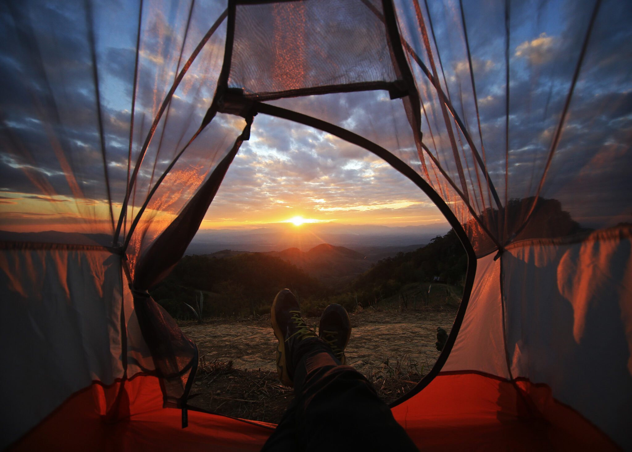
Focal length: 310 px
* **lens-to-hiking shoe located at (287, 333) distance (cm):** 87.3
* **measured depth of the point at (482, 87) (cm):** 54.3
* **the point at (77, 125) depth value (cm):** 50.2
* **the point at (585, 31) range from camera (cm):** 44.6
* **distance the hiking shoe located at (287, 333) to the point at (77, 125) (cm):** 66.9
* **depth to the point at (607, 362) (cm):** 45.6
